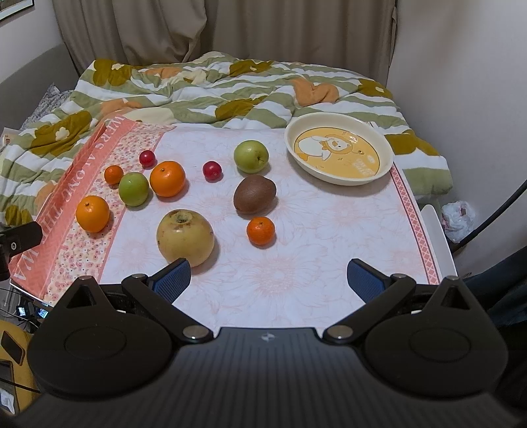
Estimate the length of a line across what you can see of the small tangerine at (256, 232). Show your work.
Physical size ≈ 3.7 cm
Edges: (246, 233), (275, 232)
Size in pixels = √((275 - 246)² + (233 - 232)²) = 29 px
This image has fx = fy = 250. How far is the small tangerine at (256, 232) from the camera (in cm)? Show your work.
Depth = focal length · physical size / size in pixels = 250 · 3.7 / 29 = 31.9 cm
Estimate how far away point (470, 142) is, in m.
0.641
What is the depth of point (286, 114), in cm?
84.0
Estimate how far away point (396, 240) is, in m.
0.323
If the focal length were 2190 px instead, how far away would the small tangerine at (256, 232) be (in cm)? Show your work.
Depth = focal length · physical size / size in pixels = 2190 · 3.7 / 29 = 279.4 cm
